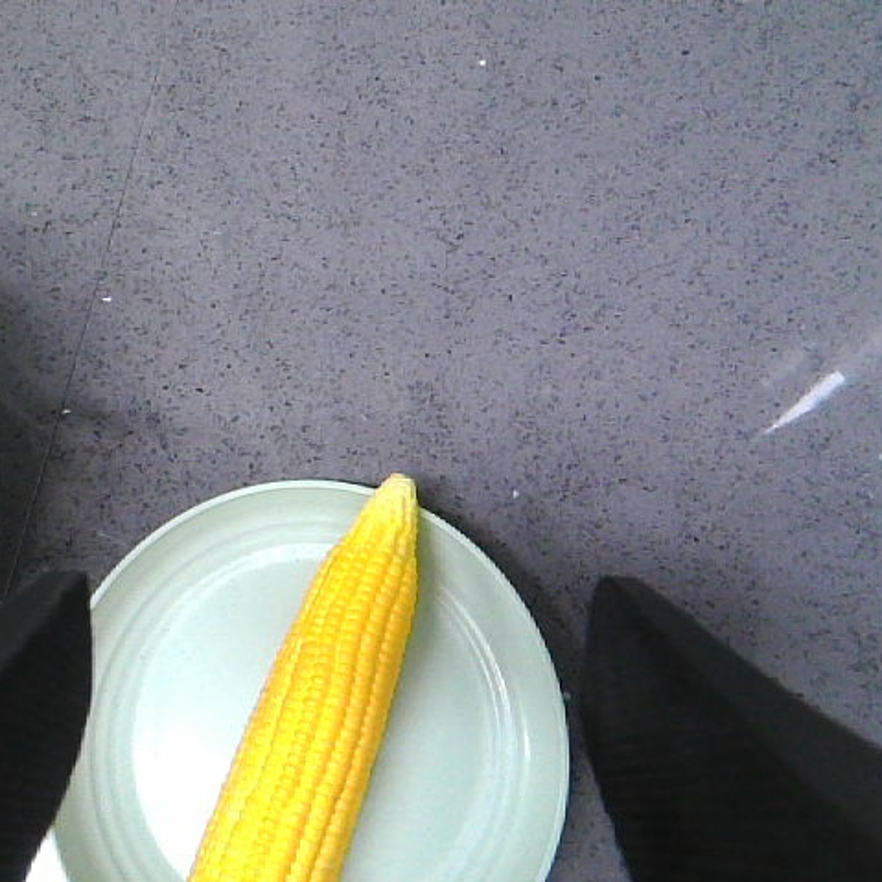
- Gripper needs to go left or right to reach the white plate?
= right
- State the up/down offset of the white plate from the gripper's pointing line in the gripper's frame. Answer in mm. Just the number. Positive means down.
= 195
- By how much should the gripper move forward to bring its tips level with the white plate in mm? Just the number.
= 173
